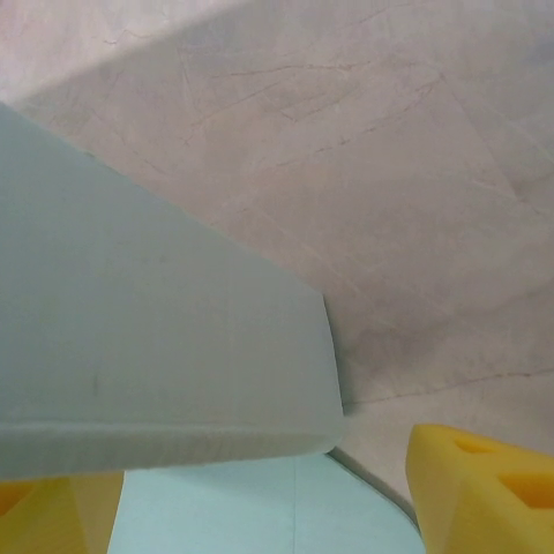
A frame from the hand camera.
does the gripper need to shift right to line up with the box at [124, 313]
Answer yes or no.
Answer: no
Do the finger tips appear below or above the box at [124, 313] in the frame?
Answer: below
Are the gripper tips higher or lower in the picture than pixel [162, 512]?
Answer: higher
